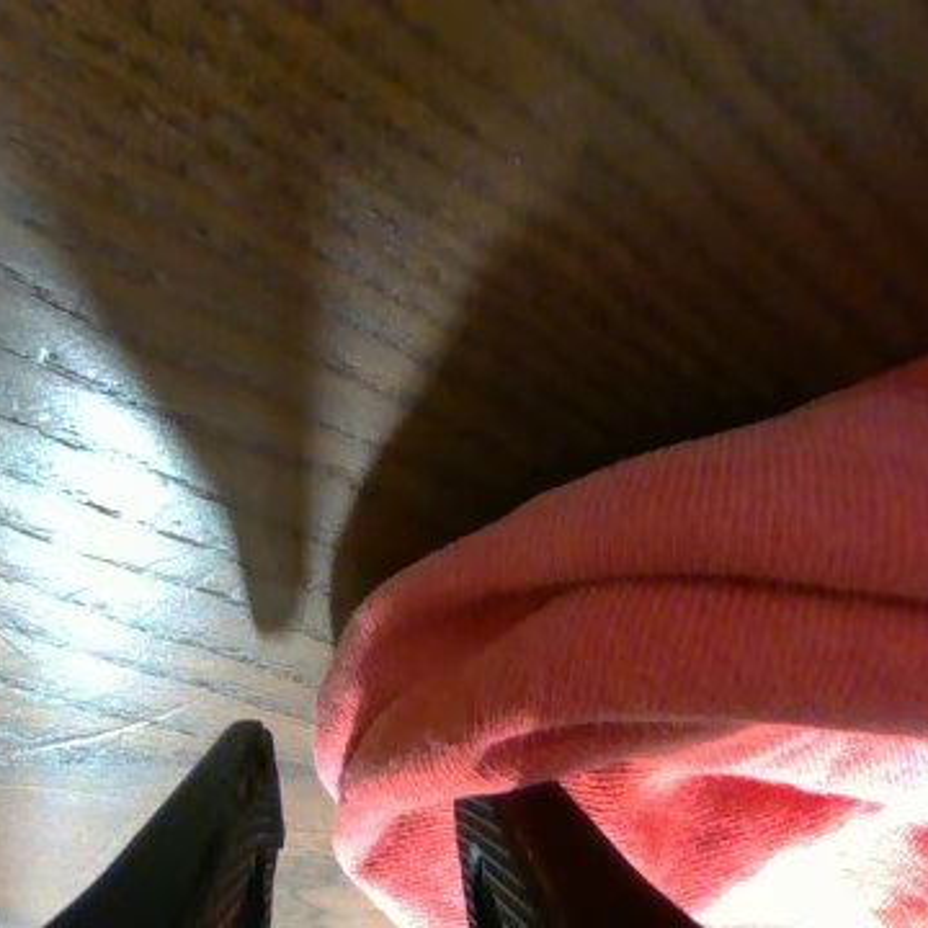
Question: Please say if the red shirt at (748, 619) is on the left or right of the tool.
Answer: Pretty sure it's right.

